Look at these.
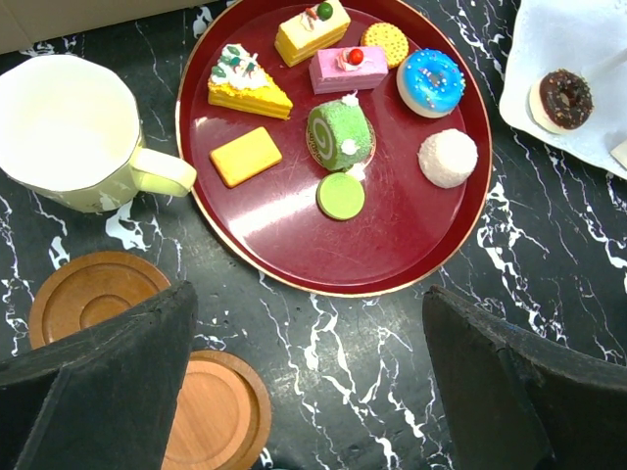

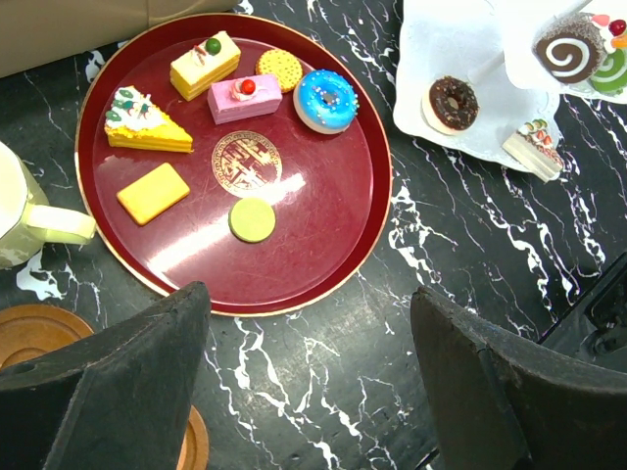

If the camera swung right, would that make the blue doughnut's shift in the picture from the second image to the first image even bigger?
No.

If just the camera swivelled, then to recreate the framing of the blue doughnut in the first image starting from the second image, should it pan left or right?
Left.

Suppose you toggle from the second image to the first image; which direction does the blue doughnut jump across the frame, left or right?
Right.

